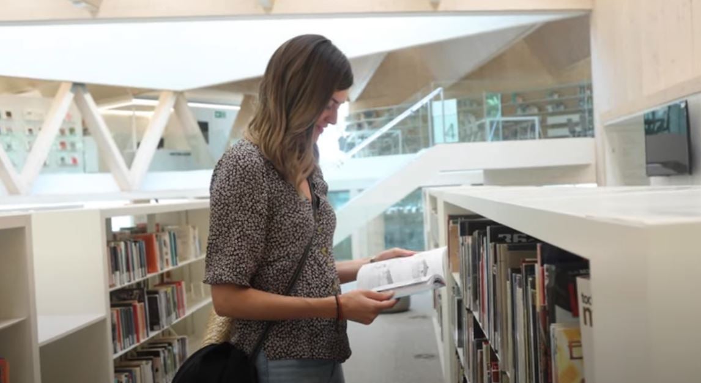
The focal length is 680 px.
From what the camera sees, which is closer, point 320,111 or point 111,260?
point 320,111

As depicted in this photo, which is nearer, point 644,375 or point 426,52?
point 644,375

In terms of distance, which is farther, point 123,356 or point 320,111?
point 123,356

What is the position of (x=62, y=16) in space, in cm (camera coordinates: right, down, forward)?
(-384, -233, 904)

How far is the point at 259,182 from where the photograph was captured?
1.54 meters

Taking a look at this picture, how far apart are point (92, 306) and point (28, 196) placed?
29.7 feet

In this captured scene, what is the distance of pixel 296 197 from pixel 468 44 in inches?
565

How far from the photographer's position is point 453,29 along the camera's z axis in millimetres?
12039

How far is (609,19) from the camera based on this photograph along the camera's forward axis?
9.41 meters

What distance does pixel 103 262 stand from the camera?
4.37 meters

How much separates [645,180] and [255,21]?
7496 millimetres

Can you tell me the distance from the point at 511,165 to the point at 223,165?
1012 centimetres

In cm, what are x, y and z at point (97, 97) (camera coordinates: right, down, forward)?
(-589, -219, 1577)

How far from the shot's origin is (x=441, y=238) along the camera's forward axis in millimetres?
4074

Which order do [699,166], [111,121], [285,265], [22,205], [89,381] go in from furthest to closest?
1. [111,121]
2. [22,205]
3. [699,166]
4. [89,381]
5. [285,265]

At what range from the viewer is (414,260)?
1.87 metres

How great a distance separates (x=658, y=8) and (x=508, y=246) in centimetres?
663

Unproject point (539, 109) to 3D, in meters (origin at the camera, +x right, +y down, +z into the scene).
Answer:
(3.17, -1.38, 11.35)

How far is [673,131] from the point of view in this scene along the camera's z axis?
673cm

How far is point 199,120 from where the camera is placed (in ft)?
56.6

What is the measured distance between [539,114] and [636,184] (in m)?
3.13

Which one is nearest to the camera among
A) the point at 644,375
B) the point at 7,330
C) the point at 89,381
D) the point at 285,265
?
the point at 644,375

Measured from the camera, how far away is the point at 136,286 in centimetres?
543
